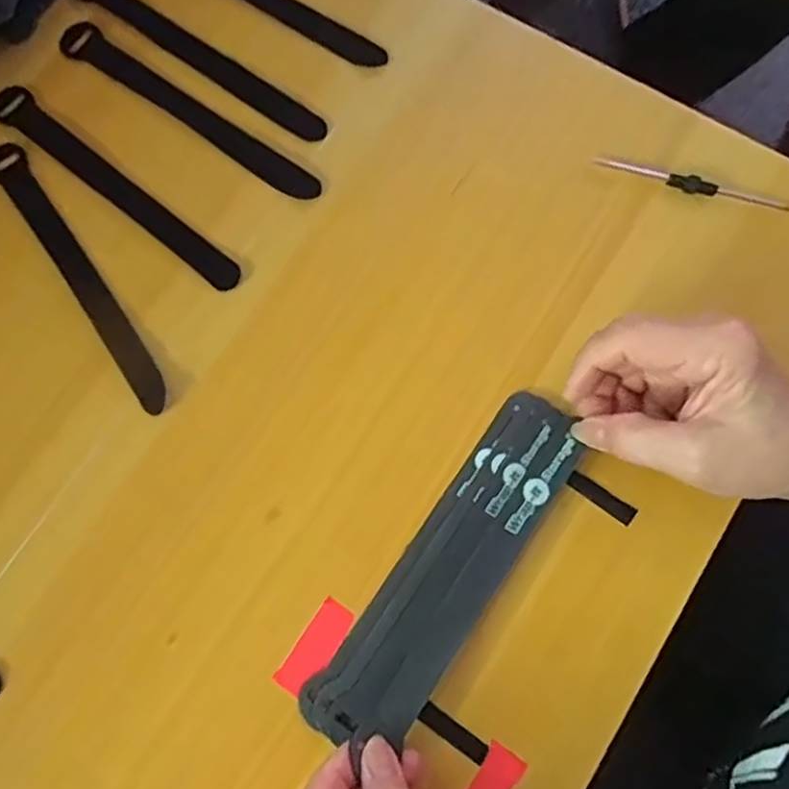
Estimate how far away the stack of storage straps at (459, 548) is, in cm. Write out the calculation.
Opposite edges: (569, 414), (333, 742)
Physical span ≈ 20.3 cm
Span in pixels = √((569 - 333)² + (742 - 414)²) = 404 px
Focal length ≈ 650 px
Depth = focal length · physical span / span in pixels = 650 · 20.3 / 404 = 32.7 cm
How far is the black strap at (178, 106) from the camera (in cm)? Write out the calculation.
Opposite edges: (64, 31), (320, 193)
Physical span ≈ 18.3 cm
Span in pixels = √((320 - 64)² + (193 - 31)²) = 303 px
Depth = focal length · physical span / span in pixels = 650 · 18.3 / 303 = 39.3 cm
